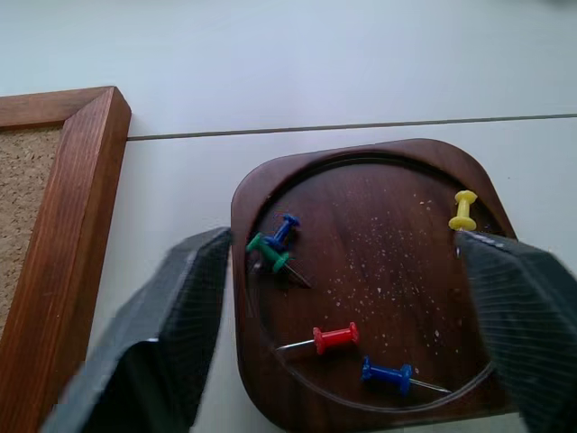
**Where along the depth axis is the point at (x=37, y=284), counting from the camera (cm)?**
About 12.4 cm

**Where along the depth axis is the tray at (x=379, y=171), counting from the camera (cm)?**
About 15.8 cm

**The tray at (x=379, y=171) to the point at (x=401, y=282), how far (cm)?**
About 5.0 cm

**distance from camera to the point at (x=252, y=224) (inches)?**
About 5.7 in

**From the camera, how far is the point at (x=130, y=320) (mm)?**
About 62 mm

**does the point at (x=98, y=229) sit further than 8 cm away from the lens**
Yes

